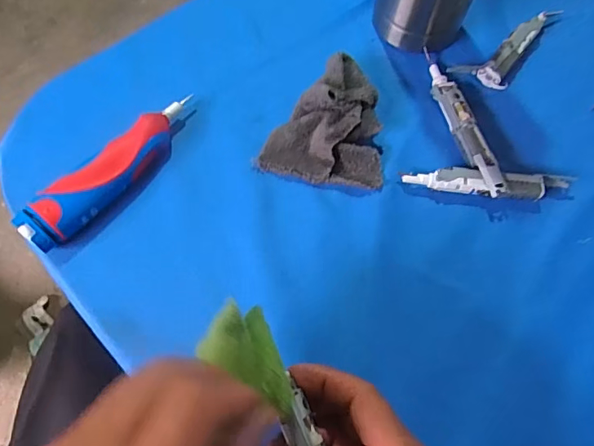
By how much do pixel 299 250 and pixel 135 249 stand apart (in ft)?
0.39

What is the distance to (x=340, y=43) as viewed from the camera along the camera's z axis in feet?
1.39

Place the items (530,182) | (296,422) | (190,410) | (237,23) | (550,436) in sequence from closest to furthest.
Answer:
1. (190,410)
2. (296,422)
3. (550,436)
4. (530,182)
5. (237,23)

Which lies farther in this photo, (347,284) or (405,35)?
(405,35)

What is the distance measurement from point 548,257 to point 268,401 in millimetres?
252

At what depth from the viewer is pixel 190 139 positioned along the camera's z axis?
15.04 inches

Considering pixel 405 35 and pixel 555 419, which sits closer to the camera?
pixel 555 419

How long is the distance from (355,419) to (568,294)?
199mm

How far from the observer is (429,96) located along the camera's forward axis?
40.5 centimetres

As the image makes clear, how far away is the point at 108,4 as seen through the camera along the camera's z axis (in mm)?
1252

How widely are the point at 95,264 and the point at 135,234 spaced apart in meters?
0.03

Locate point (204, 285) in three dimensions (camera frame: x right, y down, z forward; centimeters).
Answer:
(-6.6, 4.4, 33.9)

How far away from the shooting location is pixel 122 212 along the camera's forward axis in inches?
13.86

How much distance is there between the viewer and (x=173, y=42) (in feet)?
1.34

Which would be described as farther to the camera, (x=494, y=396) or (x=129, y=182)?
(x=129, y=182)

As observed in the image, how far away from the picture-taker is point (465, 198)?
37.2 centimetres

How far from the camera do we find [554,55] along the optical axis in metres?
0.44

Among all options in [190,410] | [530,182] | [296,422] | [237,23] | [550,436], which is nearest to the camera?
[190,410]

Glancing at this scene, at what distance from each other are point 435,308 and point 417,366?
0.139 ft

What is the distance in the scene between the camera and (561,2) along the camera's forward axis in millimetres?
464

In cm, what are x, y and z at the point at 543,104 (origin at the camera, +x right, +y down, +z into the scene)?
(21.2, -10.1, 41.3)

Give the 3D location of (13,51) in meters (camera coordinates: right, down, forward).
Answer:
(-0.694, -0.420, 1.173)

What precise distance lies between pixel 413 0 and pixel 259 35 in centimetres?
13.3
